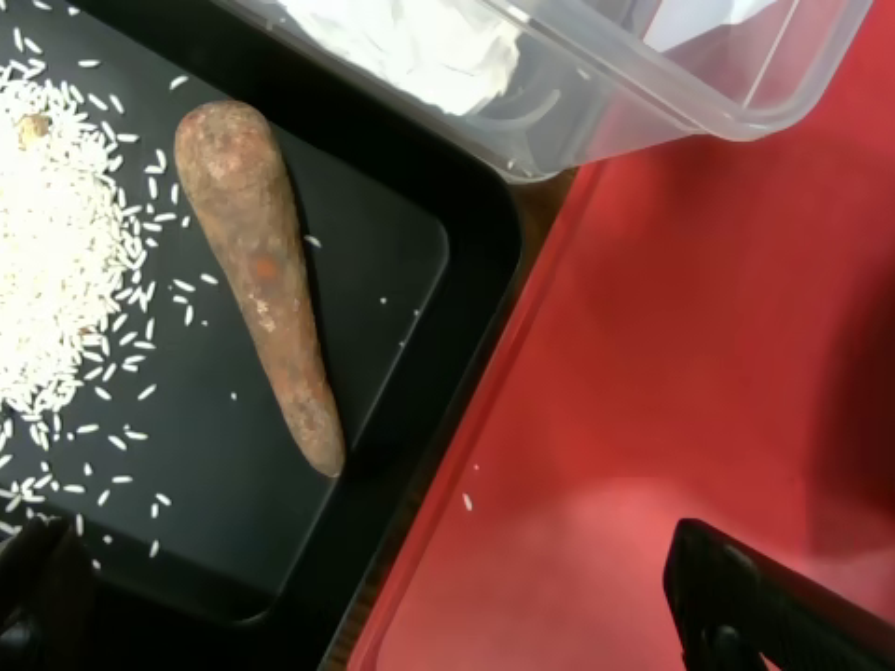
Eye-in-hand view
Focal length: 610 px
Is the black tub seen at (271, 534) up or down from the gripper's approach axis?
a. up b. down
b
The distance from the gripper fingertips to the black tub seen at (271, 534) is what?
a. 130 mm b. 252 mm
a
